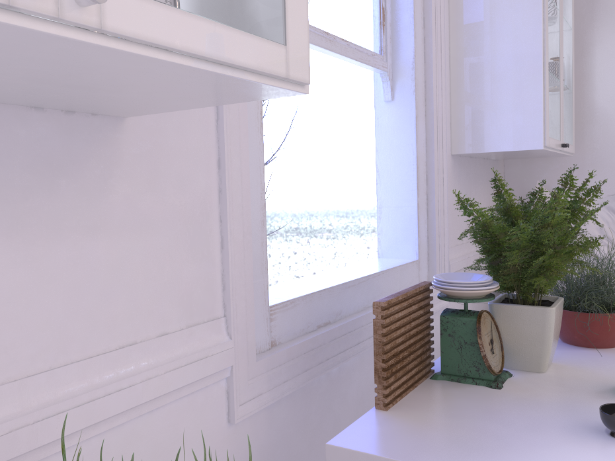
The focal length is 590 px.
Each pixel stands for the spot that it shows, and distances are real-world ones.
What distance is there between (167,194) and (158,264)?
137 mm

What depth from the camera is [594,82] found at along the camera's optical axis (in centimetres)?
308

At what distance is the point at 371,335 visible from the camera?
1.90m

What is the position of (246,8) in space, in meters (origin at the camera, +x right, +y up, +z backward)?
(-0.07, 0.27, -0.71)

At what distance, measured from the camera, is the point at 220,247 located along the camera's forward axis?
127 centimetres

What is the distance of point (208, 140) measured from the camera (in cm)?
124

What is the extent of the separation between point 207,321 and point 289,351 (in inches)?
13.2

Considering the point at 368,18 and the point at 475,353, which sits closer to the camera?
the point at 475,353

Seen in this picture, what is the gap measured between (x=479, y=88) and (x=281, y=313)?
4.87 ft

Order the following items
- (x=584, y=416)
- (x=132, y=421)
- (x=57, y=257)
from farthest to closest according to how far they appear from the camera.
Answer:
(x=584, y=416), (x=132, y=421), (x=57, y=257)

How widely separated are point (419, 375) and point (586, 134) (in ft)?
7.46

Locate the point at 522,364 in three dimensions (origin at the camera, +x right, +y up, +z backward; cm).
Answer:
(55, -34, -149)

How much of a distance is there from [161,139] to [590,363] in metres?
1.22

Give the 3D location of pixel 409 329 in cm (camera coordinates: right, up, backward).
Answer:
(24, -23, -139)

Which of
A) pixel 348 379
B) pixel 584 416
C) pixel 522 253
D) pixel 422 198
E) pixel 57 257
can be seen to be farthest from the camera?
pixel 422 198

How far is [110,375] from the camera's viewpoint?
3.35 ft

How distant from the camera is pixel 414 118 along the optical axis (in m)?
2.32

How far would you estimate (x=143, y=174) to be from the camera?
3.57 feet

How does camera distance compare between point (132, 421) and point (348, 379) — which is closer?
point (132, 421)

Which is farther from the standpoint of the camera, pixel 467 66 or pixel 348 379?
pixel 467 66

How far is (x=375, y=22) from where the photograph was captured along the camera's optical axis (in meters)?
2.25

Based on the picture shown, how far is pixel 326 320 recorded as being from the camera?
5.69ft

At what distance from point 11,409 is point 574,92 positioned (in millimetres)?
3112
